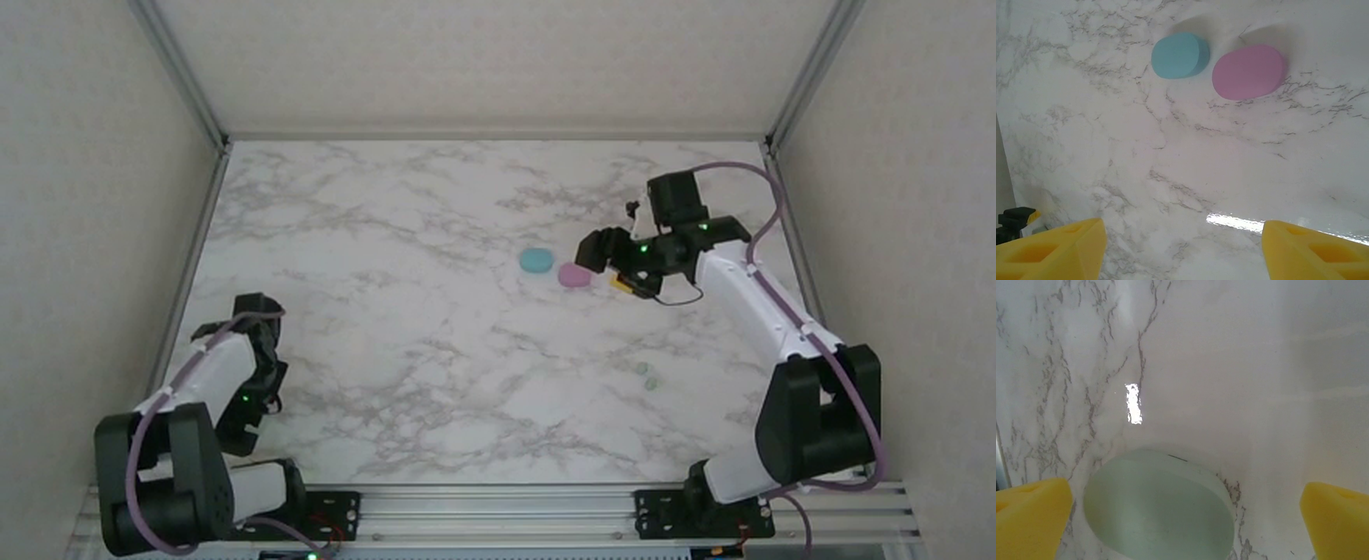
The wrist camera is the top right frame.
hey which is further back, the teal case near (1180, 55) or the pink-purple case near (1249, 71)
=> The teal case
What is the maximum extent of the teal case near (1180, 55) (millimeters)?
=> 60 mm
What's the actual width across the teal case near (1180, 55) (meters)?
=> 0.041 m
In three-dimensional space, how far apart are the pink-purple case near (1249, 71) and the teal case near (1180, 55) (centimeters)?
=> 7.0 cm
